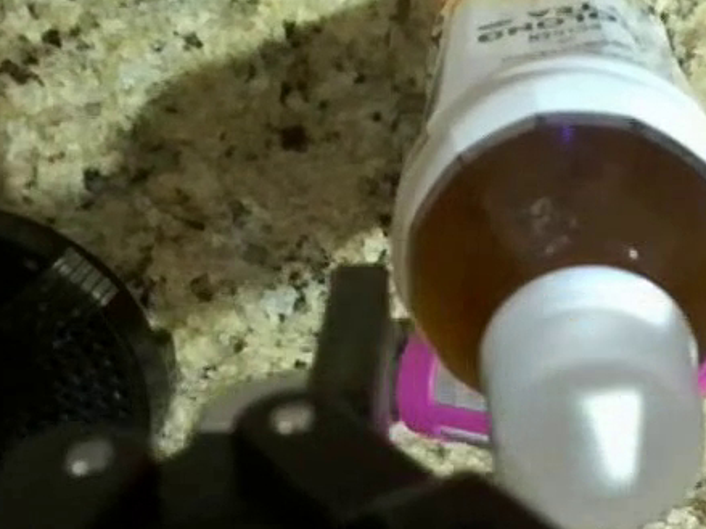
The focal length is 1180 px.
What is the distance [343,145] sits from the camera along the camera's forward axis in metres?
0.364

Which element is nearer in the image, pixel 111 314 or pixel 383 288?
pixel 383 288

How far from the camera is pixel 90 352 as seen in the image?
364 millimetres

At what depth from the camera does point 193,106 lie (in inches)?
14.32

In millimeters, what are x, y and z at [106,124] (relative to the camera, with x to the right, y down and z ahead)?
(-75, -43, 370)

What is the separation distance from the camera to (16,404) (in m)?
0.373

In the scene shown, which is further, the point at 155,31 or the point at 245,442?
the point at 155,31

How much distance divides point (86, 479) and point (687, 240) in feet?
0.338

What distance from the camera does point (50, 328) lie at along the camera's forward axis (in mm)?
361

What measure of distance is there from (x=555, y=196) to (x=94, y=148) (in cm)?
22.6

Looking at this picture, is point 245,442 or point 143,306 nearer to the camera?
point 245,442

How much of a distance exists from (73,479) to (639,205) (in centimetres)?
9.9

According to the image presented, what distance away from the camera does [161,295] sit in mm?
393

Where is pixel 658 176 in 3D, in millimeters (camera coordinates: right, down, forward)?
(47, -14, 179)

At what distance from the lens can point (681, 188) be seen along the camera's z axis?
17.9 cm

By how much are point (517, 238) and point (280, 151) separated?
19.9 centimetres

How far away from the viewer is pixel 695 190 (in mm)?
180

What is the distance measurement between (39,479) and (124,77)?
266 millimetres

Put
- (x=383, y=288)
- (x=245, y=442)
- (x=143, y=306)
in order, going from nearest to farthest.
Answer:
(x=245, y=442), (x=383, y=288), (x=143, y=306)

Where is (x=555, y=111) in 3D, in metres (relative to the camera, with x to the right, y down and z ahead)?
(0.032, -0.024, 0.185)

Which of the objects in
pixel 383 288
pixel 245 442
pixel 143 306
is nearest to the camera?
pixel 245 442

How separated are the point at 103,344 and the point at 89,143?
2.46 inches

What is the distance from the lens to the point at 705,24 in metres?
0.334
